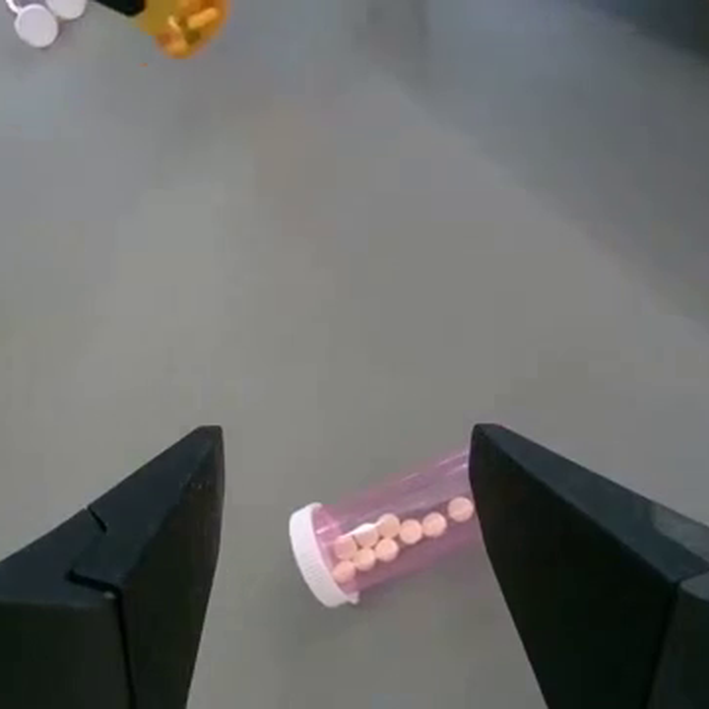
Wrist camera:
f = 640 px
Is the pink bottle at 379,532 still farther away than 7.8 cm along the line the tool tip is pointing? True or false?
false
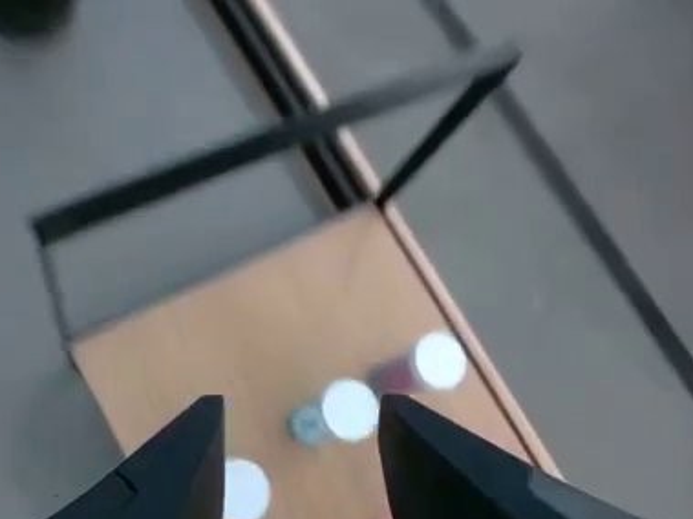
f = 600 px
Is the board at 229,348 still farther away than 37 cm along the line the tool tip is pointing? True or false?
false
